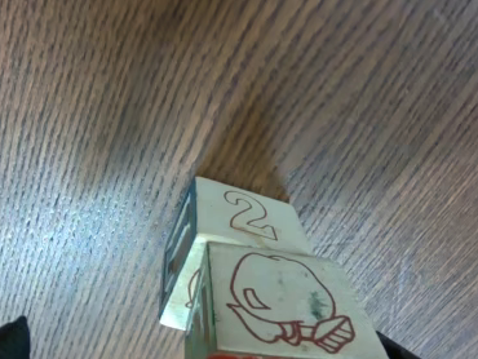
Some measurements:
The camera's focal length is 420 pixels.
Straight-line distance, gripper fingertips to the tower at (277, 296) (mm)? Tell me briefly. Distance is 27 millimetres.
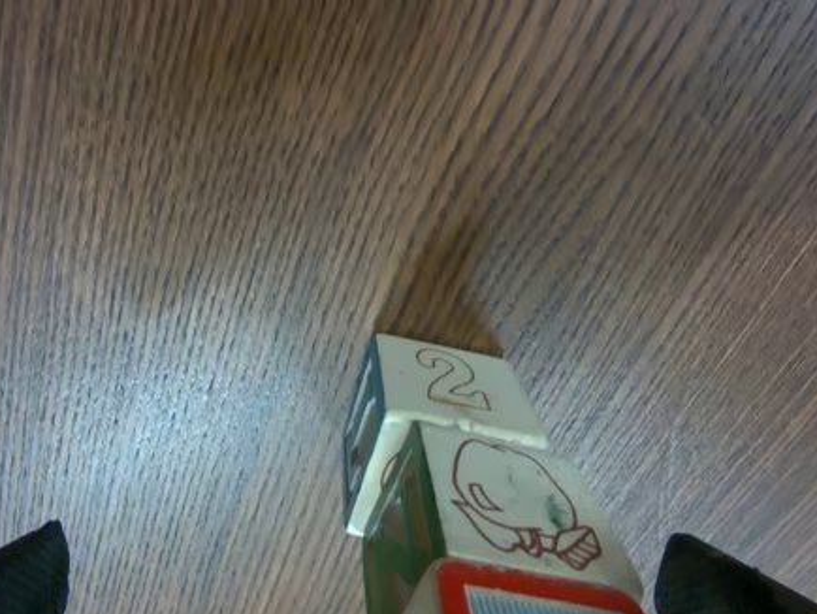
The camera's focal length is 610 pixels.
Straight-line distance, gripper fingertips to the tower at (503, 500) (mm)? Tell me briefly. Distance is 24 millimetres.
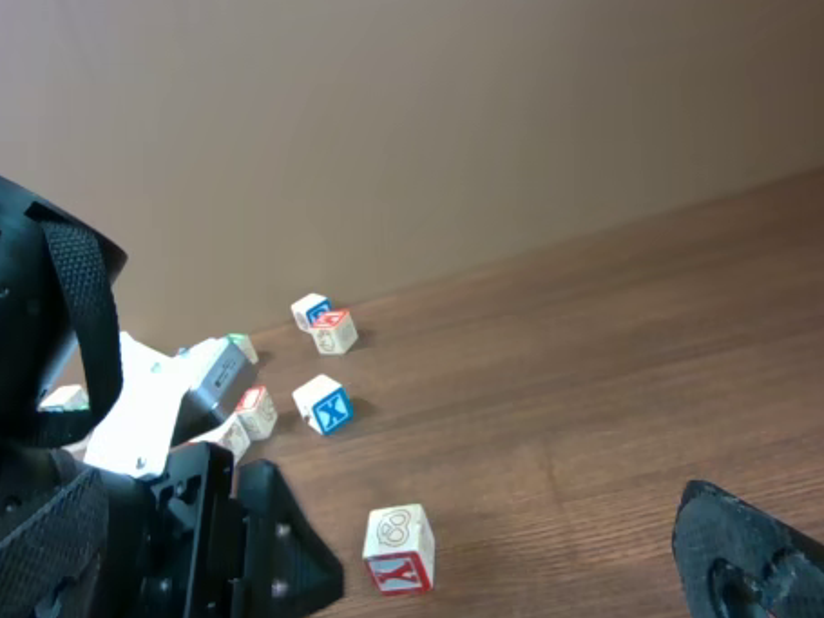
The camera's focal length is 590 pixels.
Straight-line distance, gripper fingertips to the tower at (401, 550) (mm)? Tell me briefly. Distance is 209 millimetres.
